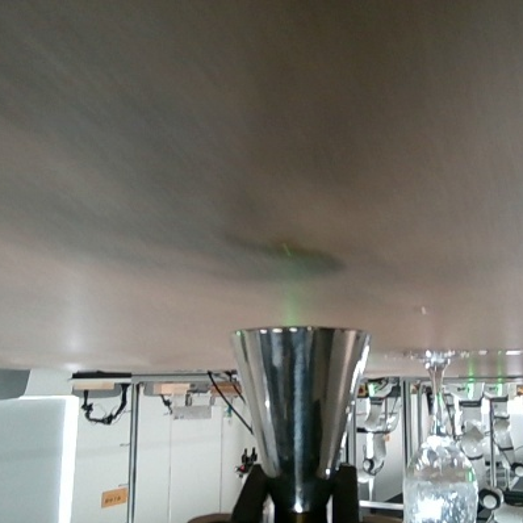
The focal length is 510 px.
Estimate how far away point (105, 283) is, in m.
0.16
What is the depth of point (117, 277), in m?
0.15
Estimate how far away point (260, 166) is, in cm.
7.8
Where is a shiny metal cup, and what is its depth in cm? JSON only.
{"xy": [298, 371], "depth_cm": 12.8}
